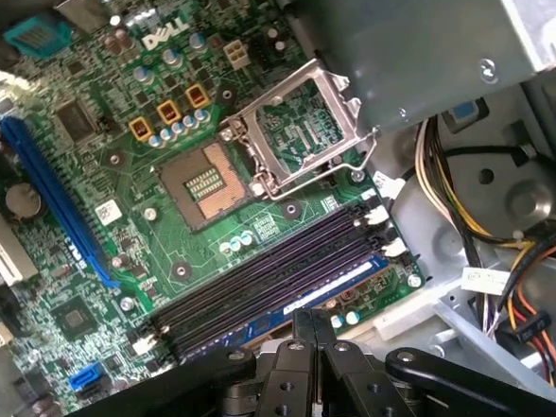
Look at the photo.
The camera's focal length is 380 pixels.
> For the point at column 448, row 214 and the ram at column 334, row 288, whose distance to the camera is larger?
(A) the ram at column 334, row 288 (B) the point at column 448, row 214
B
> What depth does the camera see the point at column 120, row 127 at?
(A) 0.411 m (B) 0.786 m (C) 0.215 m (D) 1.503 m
C
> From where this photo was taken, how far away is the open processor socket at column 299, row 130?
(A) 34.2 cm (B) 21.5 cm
B
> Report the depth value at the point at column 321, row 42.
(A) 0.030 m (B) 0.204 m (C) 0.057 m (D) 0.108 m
B
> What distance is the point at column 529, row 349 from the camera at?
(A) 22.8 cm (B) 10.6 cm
A
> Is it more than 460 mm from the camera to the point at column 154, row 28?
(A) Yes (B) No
B
